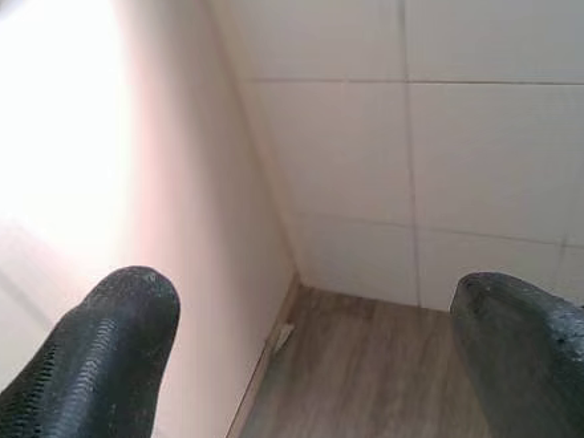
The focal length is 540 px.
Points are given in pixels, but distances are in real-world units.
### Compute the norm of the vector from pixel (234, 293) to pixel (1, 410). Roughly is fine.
0.77 metres

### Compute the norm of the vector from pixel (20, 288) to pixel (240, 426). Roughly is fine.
0.52 metres

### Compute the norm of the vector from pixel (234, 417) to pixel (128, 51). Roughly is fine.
0.61 metres

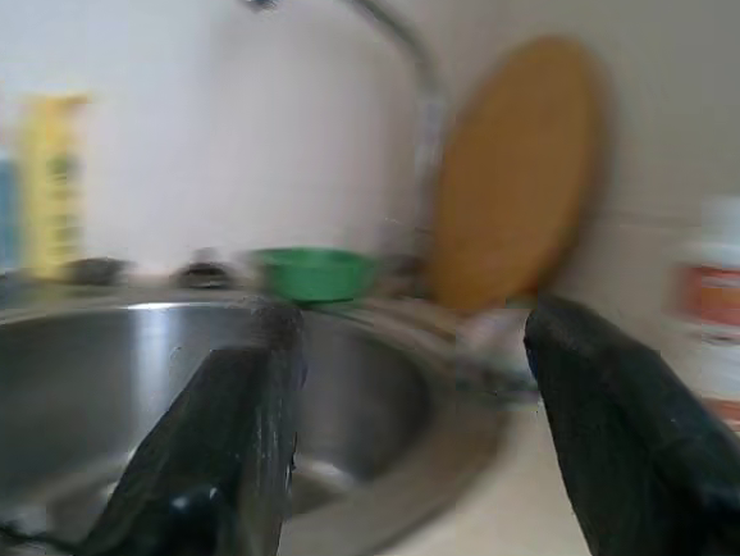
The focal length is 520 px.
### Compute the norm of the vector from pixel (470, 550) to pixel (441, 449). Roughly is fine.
0.08 metres

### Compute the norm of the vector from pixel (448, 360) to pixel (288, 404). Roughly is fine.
0.34 metres

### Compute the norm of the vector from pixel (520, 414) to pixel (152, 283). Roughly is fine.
0.44 metres

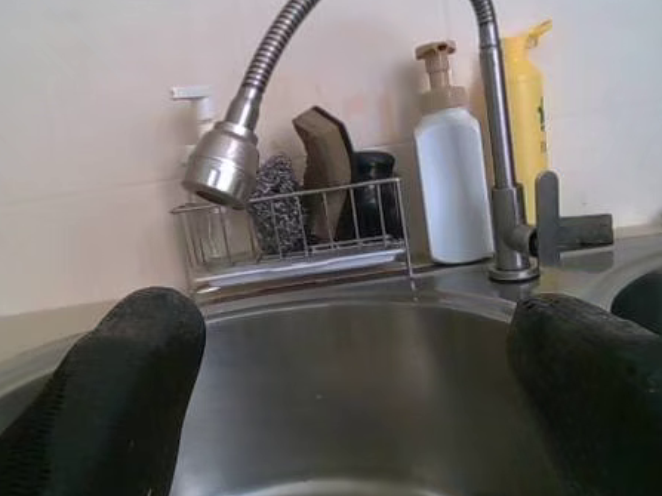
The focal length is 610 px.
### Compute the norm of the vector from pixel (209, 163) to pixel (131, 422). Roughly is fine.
0.27 metres

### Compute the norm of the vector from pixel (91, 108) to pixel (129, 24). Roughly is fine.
0.09 metres

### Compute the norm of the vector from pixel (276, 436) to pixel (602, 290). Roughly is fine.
0.28 metres

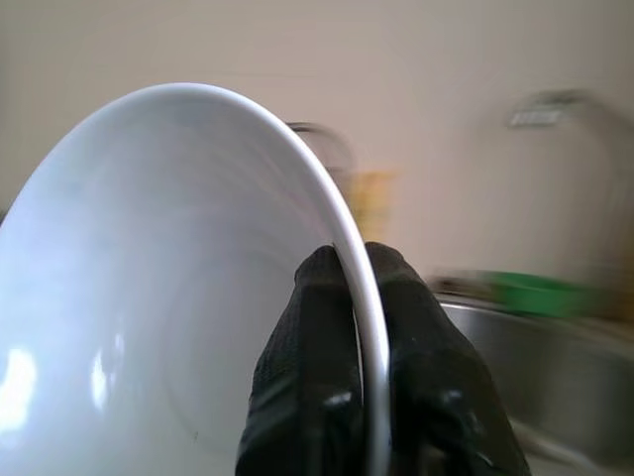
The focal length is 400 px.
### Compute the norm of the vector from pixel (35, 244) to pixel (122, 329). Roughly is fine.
0.04 metres

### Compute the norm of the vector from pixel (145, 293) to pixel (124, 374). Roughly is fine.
0.03 metres

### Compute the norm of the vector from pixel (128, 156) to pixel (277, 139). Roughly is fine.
0.07 metres

